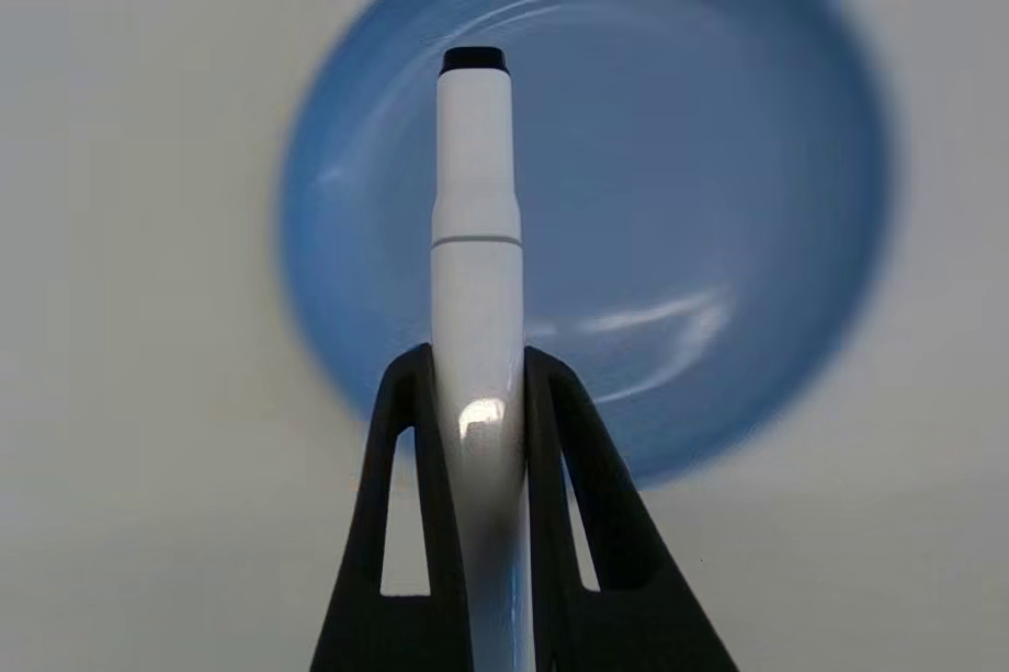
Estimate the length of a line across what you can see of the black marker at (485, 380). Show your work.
Real span ≈ 1.3 cm
Edge pixels: (436, 382), (522, 379)
Span in pixels = √((522 − 436)² + (382 − 379)²) = 86 px
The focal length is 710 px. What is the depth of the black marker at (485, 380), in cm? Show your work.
Distance from the camera = focal length × real span ÷ span in pixels = 710 × 1.3 ÷ 86 = 10.7 cm
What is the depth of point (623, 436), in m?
0.23
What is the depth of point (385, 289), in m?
0.27
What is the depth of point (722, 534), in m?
0.23
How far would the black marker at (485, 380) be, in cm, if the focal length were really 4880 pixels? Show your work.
Distance from the camera = focal length × real span ÷ span in pixels = 4880 × 1.3 ÷ 86 = 73.8 cm
